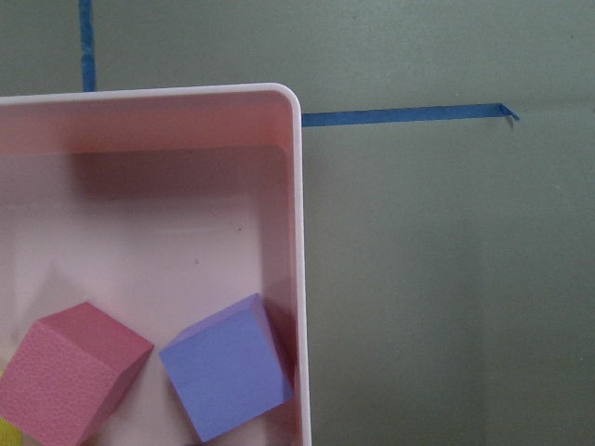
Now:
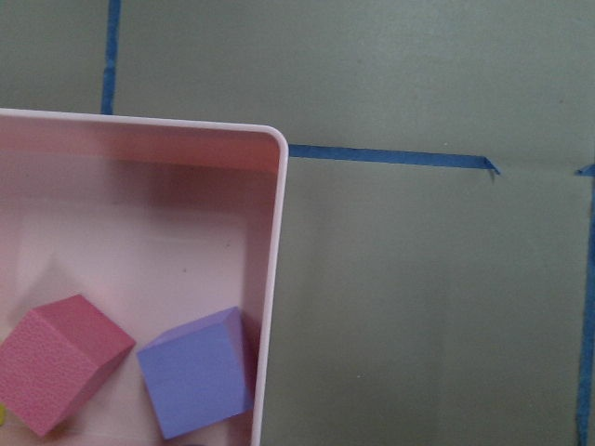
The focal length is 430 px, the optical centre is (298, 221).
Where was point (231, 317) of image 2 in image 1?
[255, 303]
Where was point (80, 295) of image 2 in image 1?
[87, 301]
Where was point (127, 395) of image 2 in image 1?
[151, 402]
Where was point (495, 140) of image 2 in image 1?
[508, 85]
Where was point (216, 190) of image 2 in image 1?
[219, 173]
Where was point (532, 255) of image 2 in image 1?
[561, 200]
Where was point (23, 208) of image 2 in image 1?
[13, 217]
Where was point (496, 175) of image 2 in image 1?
[515, 121]
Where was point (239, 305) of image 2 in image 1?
[260, 291]
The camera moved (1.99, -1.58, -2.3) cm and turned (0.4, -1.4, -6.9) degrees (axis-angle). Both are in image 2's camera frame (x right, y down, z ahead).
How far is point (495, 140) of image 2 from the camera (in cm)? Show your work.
Match in image 1: (508, 85)
Lens distortion: small
Without the rotation = (508, 85) rotated by (-0.4, 1.4, 6.9) degrees = (536, 114)
Shift in x = 536 - 495 = 41 px
Pixels from centre = 536 - 298 = 238 px
Depth = (focal length * move right - pixels from centre * move ahead) / shift = (430 * 1.99 - 238 * (-2.3)) / 41 = (855.7 - (-547.4)) / 41 = 1403.1 / 41 = 34.2 cm
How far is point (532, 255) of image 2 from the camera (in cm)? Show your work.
Match in image 1: (561, 200)
Lens distortion: small
Without the rotation = (561, 200) rotated by (-0.4, 1.4, 6.9) degrees = (576, 236)
Shift in x = 576 - 532 = 44 px
Pixels from centre = 576 - 298 = 278 px
Depth = (focal length * move right - pixels from centre * move ahead) / shift = (430 * 1.99 - 278 * (-2.3)) / 44 = (855.7 - (-639.4)) / 44 = 1495.1 / 44 = 34.0 cm
